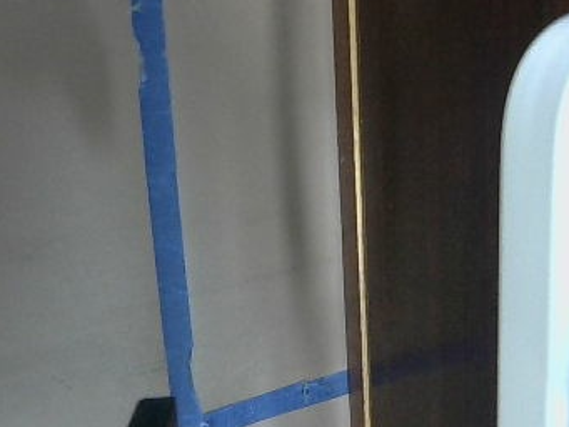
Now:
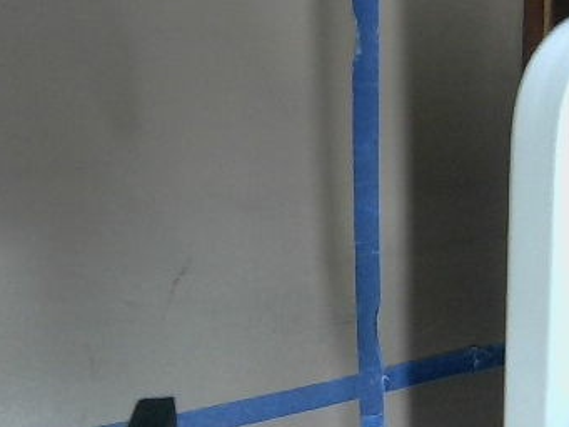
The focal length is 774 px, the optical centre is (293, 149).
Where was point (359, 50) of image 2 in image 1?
[145, 77]
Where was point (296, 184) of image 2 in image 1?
[82, 227]
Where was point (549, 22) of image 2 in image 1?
[354, 37]
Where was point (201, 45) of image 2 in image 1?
out of view
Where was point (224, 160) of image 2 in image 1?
out of view
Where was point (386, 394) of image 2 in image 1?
out of view
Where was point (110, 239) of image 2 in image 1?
out of view
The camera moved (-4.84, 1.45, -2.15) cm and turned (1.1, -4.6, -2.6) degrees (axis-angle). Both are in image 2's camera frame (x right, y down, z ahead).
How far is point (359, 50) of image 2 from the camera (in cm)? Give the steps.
In image 1: (145, 77)
Lens distortion: small
With the camera's turn undone = (145, 77) rotated by (-1.1, 4.6, 2.6) degrees = (212, 88)
Disparity in x = 212 - 359 = -147 px
Pixels from centre = 212 - 293 = -81 px
Depth = (focal length · move right - pixels from centre · move ahead) / disparity = (774 · (-4.84) - (-81) · (-2.15)) / (-147) = (-3746.16 - 174.15) / (-147) = -3920.31 / (-147) = 26.7 cm
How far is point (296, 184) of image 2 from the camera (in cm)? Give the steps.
In image 1: (82, 227)
Lens distortion: small
With the camera's turn undone = (82, 227) rotated by (-1.1, 4.6, 2.6) degrees = (144, 232)
Disparity in x = 144 - 296 = -152 px
Pixels from centre = 144 - 293 = -149 px
Depth = (focal length · move right - pixels from centre · move ahead) / disparity = (774 · (-4.84) - (-149) · (-2.15)) / (-152) = (-3746.16 - 320.35) / (-152) = -4066.51 / (-152) = 26.8 cm
